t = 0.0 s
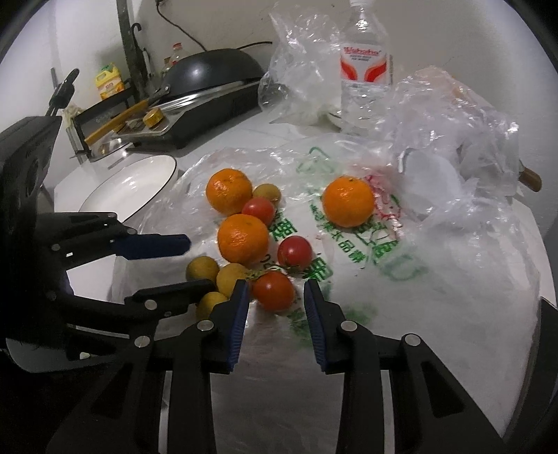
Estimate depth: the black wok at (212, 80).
approx. 38.9 centimetres
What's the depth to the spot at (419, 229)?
approx. 13.9 centimetres
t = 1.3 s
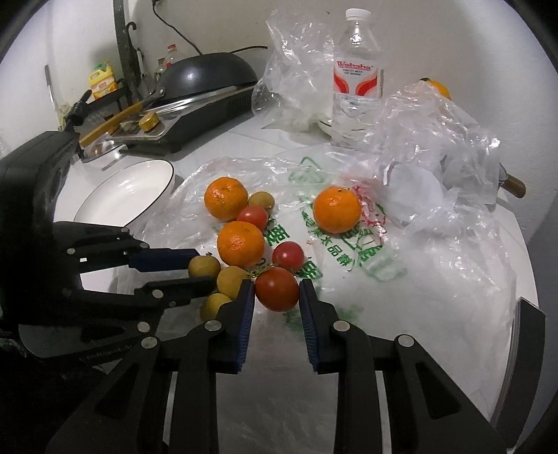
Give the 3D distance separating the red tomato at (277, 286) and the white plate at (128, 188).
approx. 31.3 centimetres
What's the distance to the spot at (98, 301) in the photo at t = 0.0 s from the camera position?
approx. 7.7 centimetres
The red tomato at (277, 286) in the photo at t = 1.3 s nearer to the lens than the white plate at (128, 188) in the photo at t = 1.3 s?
yes
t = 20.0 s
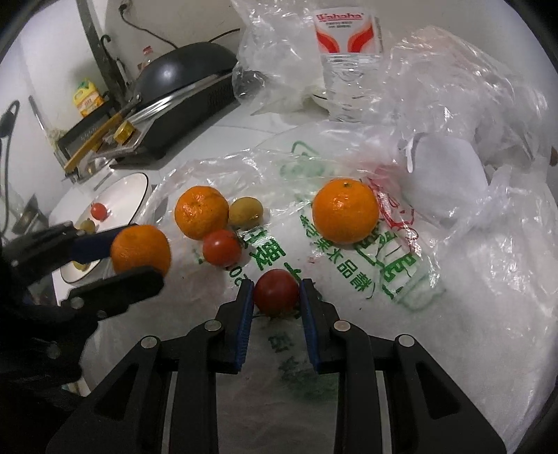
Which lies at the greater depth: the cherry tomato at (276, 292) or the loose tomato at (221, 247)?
the loose tomato
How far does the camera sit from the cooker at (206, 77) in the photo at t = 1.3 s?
approx. 39.3 centimetres
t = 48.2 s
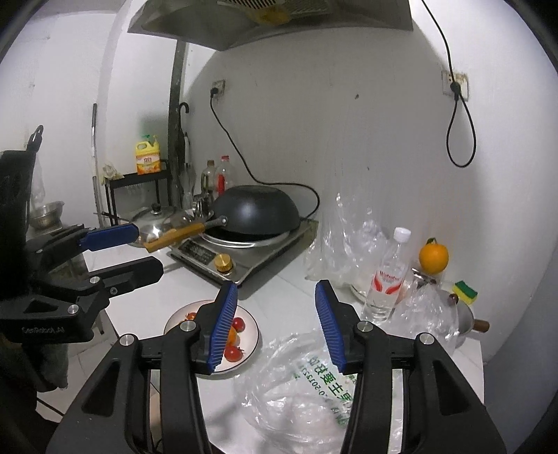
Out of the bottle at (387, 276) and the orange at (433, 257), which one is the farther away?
the orange
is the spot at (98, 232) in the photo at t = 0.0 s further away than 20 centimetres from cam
no
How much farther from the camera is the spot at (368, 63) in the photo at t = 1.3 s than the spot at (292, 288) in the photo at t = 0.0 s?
4.0 centimetres
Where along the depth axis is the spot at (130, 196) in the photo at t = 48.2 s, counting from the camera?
approx. 107.1 centimetres
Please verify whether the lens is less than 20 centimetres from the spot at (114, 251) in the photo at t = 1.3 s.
yes
